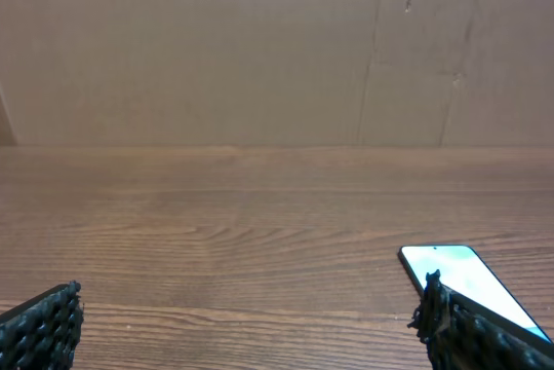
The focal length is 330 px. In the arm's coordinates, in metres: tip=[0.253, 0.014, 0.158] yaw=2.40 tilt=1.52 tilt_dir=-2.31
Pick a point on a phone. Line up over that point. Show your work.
Phone: pixel (468, 276)
Spot straight below the gripper: below the image
Error right in the image ≈ 0.215 m
Error up in the image ≈ 0.167 m
Image right, in the arm's axes = (cos(yaw), sin(yaw)) = (cos(2.40), sin(2.40)) = (-0.737, 0.675)
Image up, in the arm's axes = (-sin(yaw), cos(yaw)) = (-0.675, -0.737)
Move = error right · image right + error up · image up = 0.215 · (-0.737, 0.675) + 0.167 · (-0.675, -0.737) = (-0.271, 0.022) m
Target = tip + move = (0.253, 0.014) + (-0.271, 0.022) = (-0.018, 0.036) m
Length of the move = √((-0.271)² + 0.022²) = 0.272 m
Lined up before moving (within 0.02 m)? 0.272 ≥ 0.02, so no
